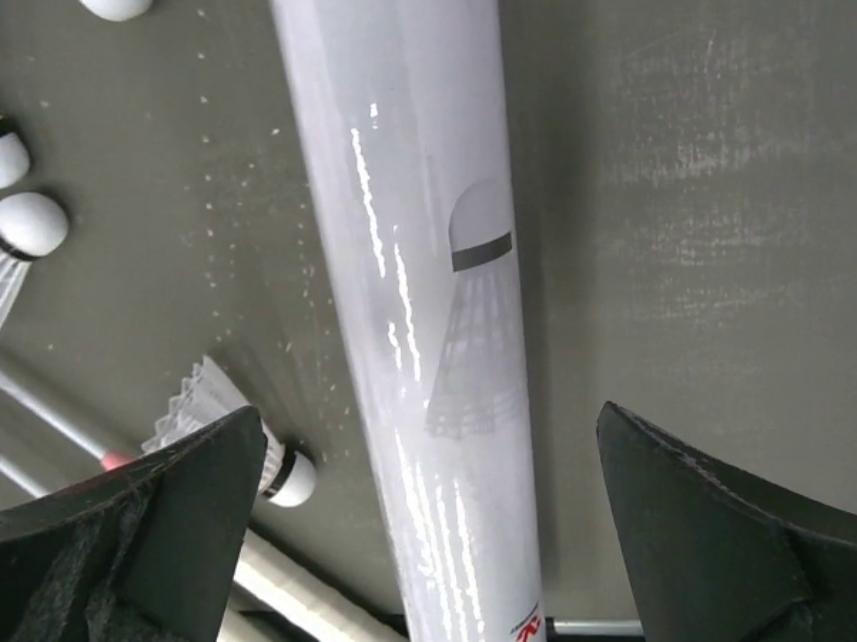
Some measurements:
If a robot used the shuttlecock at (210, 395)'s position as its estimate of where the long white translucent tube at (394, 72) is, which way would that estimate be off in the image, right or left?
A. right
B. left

B.

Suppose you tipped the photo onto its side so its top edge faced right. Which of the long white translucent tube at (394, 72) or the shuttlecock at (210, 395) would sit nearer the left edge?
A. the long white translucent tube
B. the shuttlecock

B.

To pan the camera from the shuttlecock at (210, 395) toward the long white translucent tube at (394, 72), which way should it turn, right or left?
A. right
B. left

A.

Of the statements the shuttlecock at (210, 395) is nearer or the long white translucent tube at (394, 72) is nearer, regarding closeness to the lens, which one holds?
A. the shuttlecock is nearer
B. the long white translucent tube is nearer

B.

